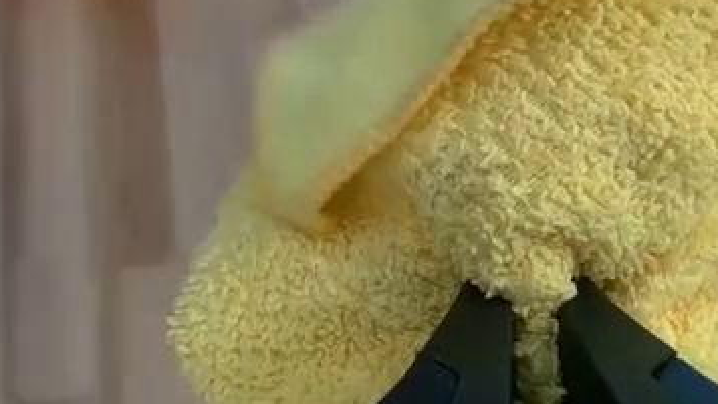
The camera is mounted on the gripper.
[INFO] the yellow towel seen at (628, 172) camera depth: 10 cm
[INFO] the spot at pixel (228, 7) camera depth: 35 cm
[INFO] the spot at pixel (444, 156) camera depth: 10 cm
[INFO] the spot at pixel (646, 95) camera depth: 10 cm
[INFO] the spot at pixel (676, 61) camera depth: 10 cm
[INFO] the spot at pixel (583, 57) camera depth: 10 cm
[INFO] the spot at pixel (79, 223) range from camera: 34 cm
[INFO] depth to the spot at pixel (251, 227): 13 cm
